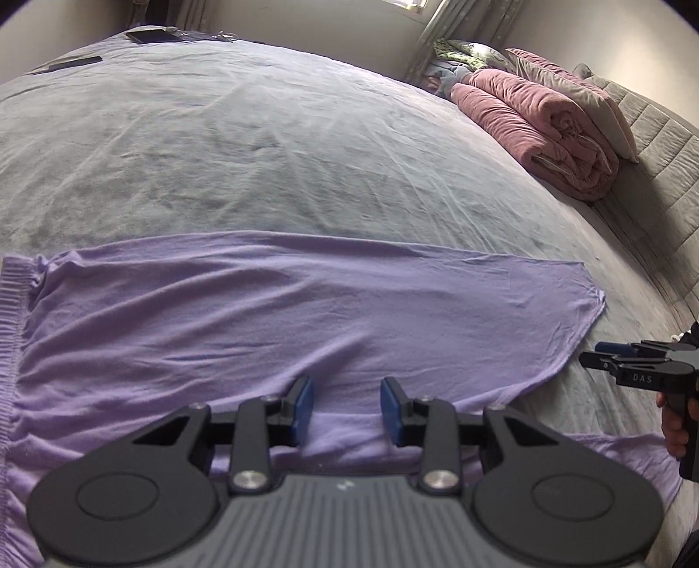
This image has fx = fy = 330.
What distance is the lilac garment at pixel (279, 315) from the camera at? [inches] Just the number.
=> 7.2
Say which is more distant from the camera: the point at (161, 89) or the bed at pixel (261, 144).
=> point at (161, 89)
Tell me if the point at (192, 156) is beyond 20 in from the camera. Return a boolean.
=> False
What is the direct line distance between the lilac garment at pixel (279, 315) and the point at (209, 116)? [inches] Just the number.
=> 12.7
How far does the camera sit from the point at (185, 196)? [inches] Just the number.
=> 9.0
